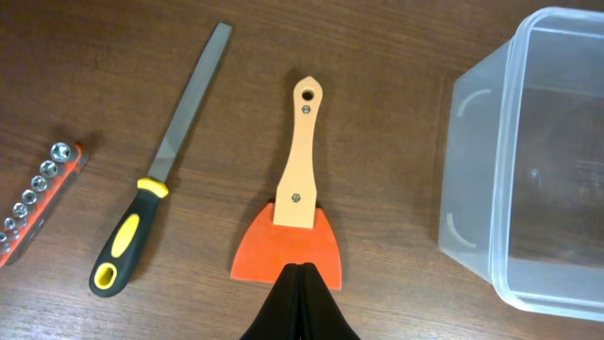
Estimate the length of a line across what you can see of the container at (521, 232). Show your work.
Real span ~ 17.3 cm
Edges: (521, 24), (521, 309)
Span in pixels = 309 - 24 = 285 px
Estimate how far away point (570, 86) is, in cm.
29.0
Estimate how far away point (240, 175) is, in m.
0.27
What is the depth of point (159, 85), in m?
0.27
